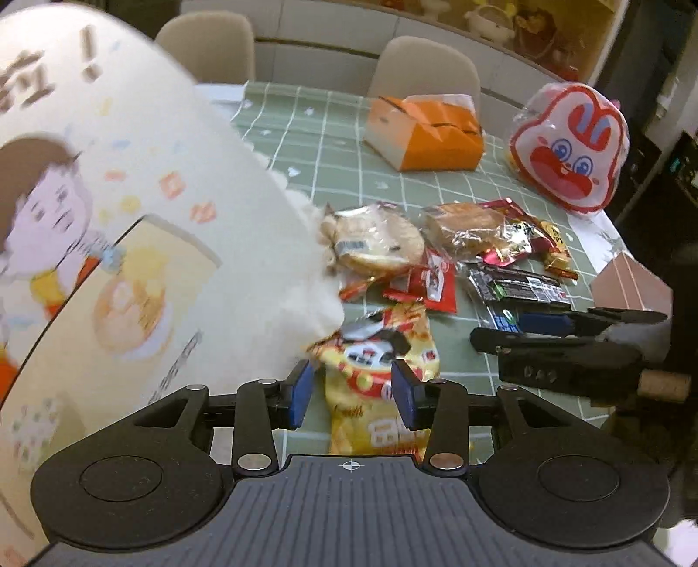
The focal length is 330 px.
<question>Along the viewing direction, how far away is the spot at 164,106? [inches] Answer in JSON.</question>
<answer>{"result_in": 4.7}</answer>
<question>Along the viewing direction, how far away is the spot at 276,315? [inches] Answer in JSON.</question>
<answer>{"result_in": 7.9}</answer>
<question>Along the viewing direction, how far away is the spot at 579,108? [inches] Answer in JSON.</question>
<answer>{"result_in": 13.7}</answer>
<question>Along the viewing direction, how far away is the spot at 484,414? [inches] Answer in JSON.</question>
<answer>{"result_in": 3.4}</answer>
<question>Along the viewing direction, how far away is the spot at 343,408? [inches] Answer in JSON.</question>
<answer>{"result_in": 6.8}</answer>
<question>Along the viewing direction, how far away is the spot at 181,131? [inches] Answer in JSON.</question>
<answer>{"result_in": 5.1}</answer>
